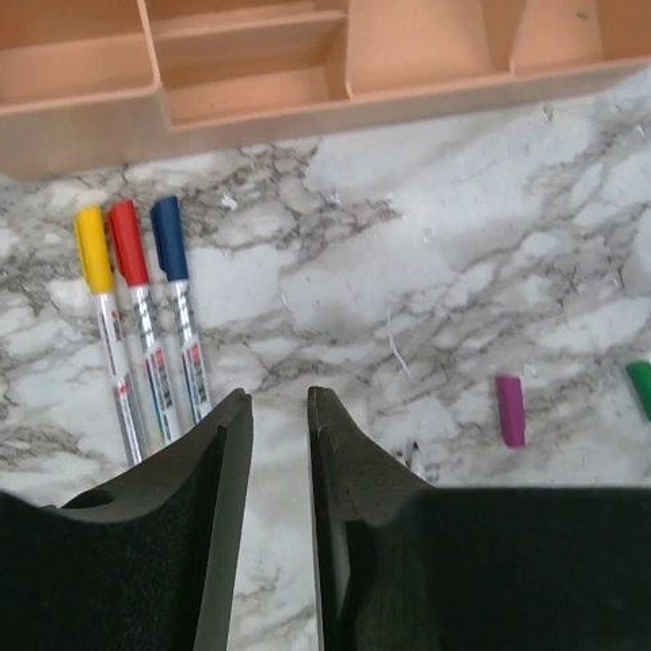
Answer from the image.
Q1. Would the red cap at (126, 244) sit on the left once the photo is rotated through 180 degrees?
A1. No

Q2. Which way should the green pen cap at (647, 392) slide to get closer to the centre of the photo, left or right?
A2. Left

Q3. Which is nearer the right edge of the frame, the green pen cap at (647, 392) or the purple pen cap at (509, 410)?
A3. The green pen cap

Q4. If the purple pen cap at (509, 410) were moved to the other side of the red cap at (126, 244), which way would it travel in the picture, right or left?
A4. Left

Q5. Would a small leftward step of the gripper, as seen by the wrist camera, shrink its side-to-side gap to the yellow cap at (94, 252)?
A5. Yes

